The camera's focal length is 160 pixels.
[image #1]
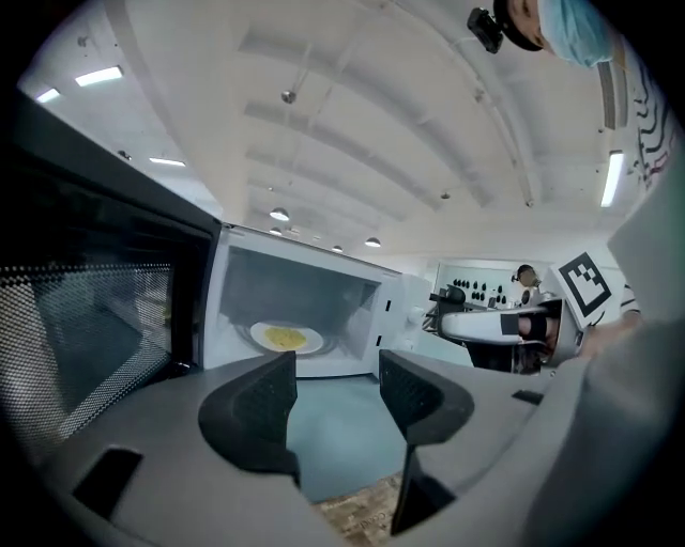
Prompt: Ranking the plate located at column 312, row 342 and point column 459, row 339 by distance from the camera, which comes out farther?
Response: the plate located at column 312, row 342

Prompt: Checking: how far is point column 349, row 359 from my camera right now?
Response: 32.6 centimetres

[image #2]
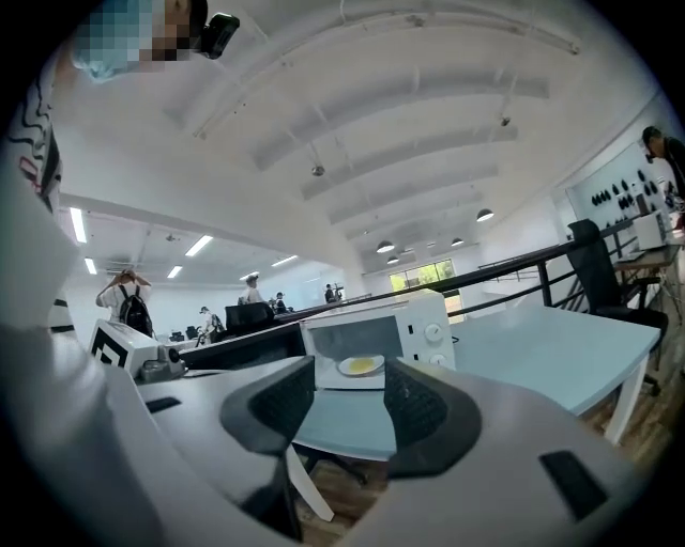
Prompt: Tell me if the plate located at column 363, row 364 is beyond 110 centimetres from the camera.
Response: no

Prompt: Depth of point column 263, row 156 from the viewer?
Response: 228.2 centimetres

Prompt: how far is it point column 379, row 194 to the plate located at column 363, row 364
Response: 448.2 centimetres

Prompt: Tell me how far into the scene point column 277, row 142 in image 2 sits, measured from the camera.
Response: 212.0 centimetres

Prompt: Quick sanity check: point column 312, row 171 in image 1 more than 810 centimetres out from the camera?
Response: no

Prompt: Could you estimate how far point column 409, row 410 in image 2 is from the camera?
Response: 6.5 centimetres

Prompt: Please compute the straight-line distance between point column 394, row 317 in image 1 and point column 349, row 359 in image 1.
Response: 13.3 centimetres

